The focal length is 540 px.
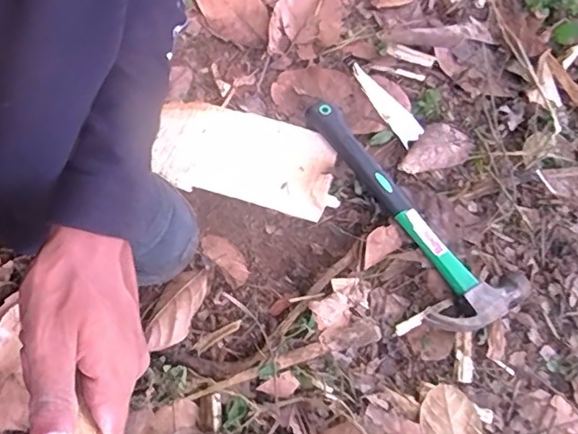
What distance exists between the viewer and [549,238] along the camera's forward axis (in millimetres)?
523

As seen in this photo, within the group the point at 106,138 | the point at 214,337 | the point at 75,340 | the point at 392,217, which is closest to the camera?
the point at 75,340

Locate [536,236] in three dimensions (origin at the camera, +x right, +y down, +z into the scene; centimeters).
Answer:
(23.3, 1.8, 52.2)

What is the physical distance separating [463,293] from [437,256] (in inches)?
1.56

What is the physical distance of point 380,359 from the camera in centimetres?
47.1

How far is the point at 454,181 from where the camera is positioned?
1.802ft

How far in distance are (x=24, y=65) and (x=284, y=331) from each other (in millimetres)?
325

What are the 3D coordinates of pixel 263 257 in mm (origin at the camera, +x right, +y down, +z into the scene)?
(-25, 38, 512)

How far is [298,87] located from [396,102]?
0.105 metres

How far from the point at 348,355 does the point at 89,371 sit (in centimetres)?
25.1

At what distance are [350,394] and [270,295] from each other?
0.357 feet

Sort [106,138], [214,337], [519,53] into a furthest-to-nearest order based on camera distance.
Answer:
[519,53] > [214,337] > [106,138]

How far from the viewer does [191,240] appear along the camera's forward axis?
47.3 centimetres

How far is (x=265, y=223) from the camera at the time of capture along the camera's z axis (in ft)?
1.731

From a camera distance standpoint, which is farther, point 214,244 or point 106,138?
point 214,244

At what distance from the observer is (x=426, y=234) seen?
506 millimetres

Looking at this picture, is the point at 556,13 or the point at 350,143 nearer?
the point at 350,143

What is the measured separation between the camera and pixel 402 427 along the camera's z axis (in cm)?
43.6

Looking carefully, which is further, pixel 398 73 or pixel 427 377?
pixel 398 73

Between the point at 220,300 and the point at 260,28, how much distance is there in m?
0.325

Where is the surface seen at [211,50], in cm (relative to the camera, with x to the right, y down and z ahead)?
(-8.9, -18.9, 61.5)

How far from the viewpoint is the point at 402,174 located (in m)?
0.555

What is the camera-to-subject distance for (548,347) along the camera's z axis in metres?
0.483
